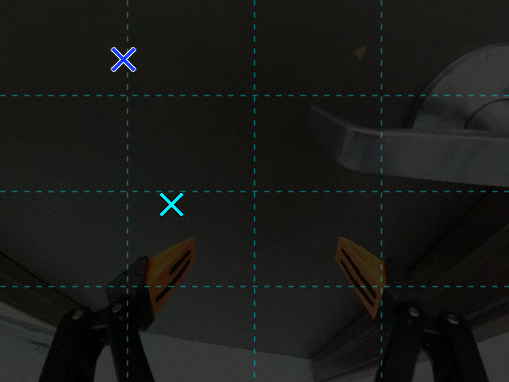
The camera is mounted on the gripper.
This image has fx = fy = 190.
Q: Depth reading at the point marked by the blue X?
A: 13.8 cm
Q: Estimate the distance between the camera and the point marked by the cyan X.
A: 23.3 cm
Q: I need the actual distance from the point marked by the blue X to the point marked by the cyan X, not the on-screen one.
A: 14.6 cm
